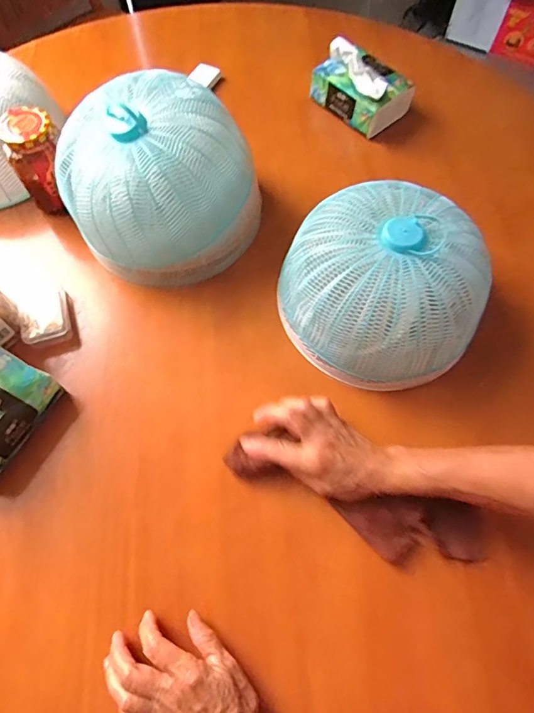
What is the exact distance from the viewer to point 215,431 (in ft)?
1.683

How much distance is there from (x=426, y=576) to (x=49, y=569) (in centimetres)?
38.1

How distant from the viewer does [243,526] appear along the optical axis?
47.4 cm

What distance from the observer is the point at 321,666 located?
421mm

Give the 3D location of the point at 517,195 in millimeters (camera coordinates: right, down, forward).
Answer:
(357, -228, 642)

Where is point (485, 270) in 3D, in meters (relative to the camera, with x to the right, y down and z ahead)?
(0.235, -0.092, 0.485)

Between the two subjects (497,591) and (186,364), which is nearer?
(497,591)

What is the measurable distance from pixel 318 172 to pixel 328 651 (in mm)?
611

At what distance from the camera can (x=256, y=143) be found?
27.67 inches

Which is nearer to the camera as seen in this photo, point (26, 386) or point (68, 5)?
point (26, 386)

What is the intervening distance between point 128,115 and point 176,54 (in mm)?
380

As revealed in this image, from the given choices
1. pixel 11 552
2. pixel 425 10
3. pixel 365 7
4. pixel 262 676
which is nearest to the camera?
pixel 262 676

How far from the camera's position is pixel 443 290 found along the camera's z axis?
0.457m

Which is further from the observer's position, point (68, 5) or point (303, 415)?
point (68, 5)

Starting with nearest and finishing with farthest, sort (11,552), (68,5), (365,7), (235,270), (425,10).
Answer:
(11,552)
(235,270)
(68,5)
(425,10)
(365,7)

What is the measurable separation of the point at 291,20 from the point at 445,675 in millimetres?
997

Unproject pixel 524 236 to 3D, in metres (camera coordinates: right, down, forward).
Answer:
(0.350, -0.163, 0.612)

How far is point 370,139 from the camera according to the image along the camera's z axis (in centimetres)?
70.2

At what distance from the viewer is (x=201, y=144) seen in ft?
1.613

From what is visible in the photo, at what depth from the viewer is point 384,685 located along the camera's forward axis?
41.3cm

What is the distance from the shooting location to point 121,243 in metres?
0.524

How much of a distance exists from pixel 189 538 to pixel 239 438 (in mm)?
115

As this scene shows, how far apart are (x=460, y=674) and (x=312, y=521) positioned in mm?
188
